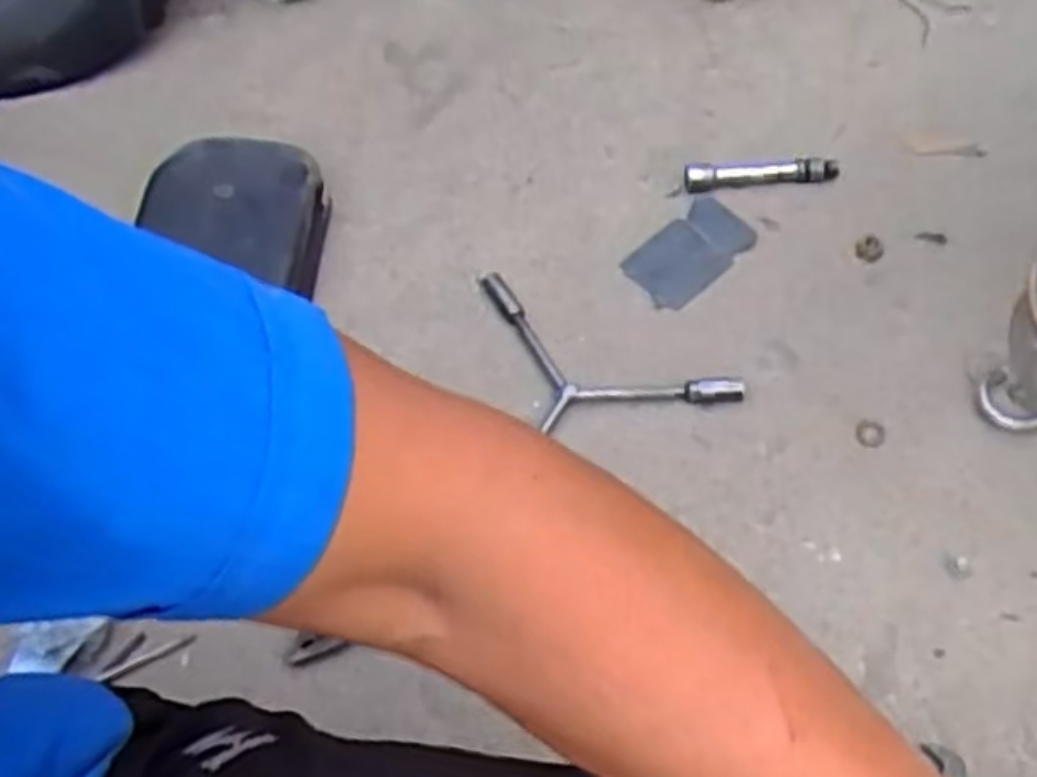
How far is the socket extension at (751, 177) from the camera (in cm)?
104.1
